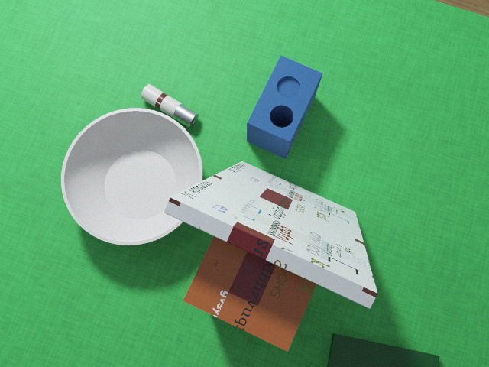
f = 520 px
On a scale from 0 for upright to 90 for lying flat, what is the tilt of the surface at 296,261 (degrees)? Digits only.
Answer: 68
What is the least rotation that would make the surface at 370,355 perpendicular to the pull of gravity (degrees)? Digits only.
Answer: 0
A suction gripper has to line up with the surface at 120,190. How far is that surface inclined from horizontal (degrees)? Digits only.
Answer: 0
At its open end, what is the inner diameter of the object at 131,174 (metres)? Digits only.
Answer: 0.135
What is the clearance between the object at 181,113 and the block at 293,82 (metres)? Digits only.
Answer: 0.059
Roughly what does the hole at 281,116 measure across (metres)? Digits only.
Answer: 0.024
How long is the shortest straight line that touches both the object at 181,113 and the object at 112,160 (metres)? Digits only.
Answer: 0.021
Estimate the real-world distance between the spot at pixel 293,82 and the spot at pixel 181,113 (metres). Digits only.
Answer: 0.125
